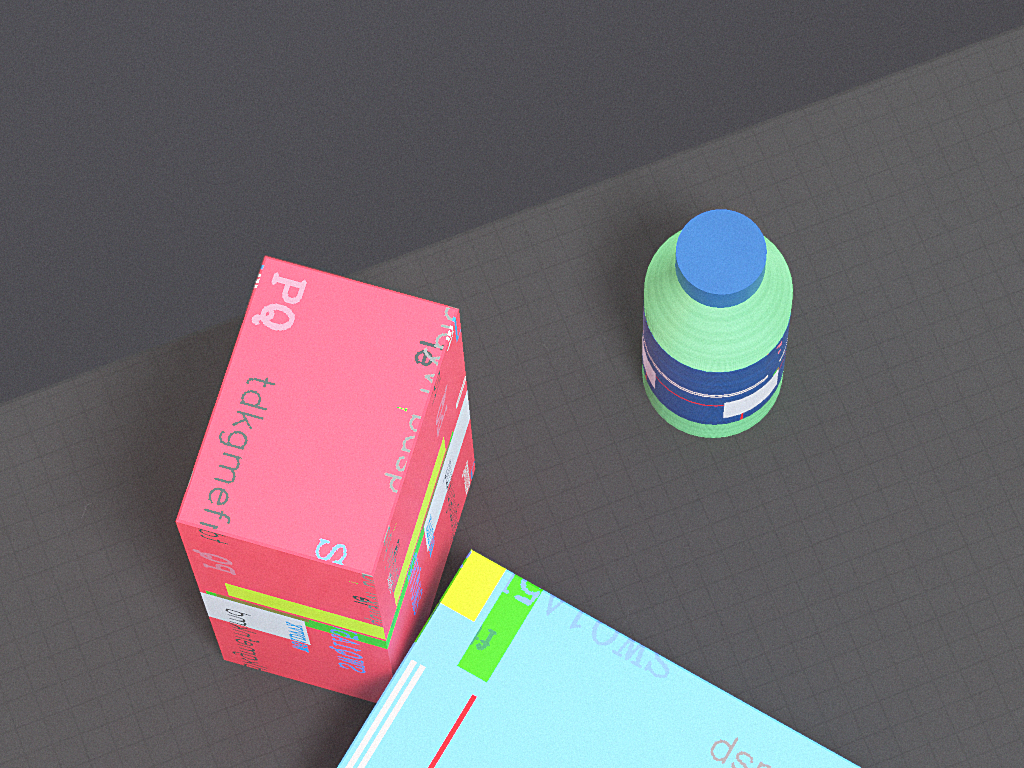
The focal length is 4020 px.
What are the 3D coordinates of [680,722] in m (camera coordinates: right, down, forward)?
(0.056, 0.112, 1.333)

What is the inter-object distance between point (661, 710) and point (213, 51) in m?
0.959

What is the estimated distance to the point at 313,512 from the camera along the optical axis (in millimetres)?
1248

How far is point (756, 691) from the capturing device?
4.590 ft

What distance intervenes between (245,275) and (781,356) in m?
0.827

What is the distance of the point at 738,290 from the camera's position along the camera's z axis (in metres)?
1.319

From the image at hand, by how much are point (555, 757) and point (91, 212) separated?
92.2cm

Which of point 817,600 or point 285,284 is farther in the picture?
point 817,600

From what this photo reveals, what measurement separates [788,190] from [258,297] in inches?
10.39

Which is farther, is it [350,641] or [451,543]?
[451,543]

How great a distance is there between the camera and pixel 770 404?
1.426m

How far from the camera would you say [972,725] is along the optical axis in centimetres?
139.3

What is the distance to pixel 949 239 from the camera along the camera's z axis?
1.452 m

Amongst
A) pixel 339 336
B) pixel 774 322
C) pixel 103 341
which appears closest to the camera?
pixel 339 336

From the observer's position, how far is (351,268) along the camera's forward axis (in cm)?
217.9

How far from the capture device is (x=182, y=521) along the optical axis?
1248 mm

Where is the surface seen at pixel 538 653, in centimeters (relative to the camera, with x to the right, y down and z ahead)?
(0.9, 9.0, 134.2)
